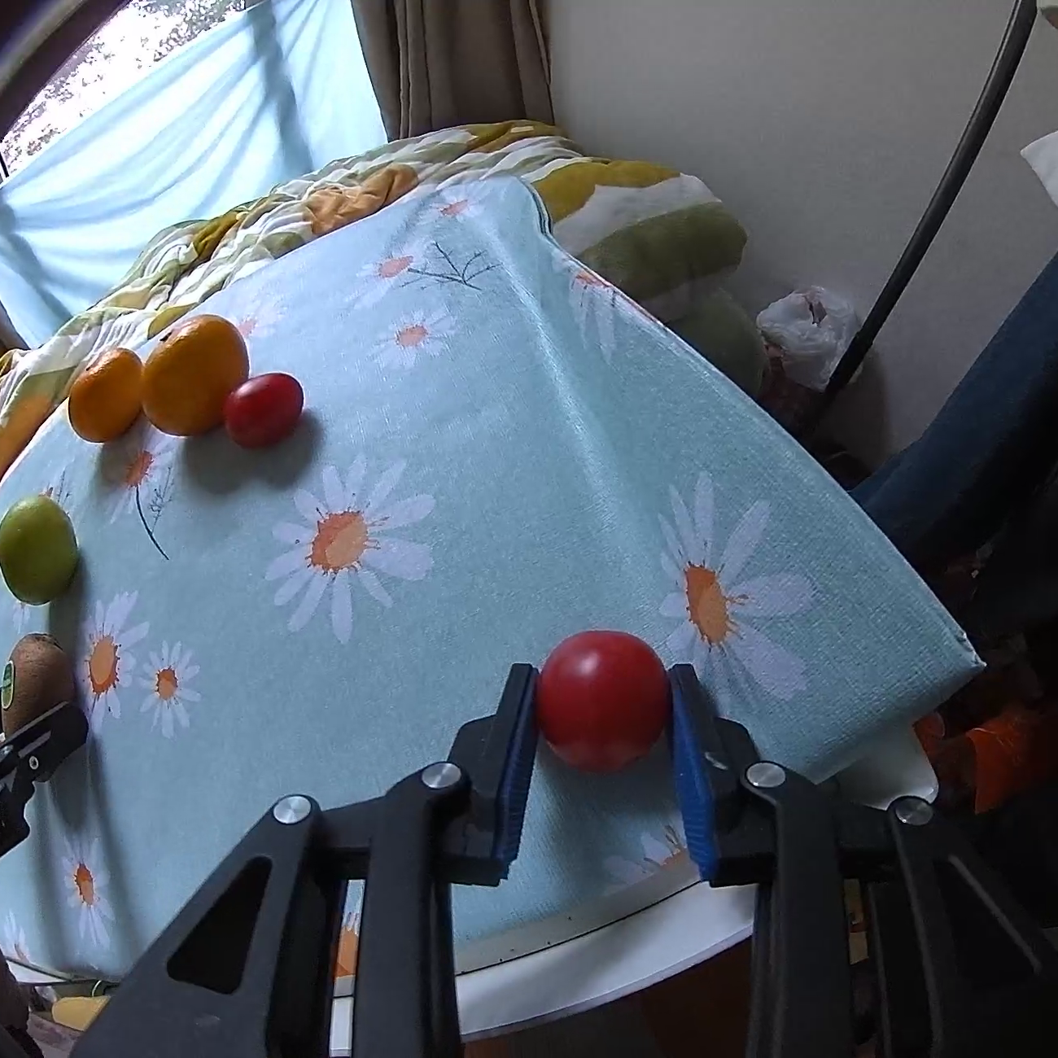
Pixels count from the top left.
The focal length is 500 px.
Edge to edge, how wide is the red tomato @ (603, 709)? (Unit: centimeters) 2.9 cm, roughly.
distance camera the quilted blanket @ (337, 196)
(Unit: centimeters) Estimated at 59.6 cm.
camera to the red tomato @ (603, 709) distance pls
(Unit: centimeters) 10.0 cm from the camera.
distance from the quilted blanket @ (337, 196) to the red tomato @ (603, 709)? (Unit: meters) It's about 0.921 m.
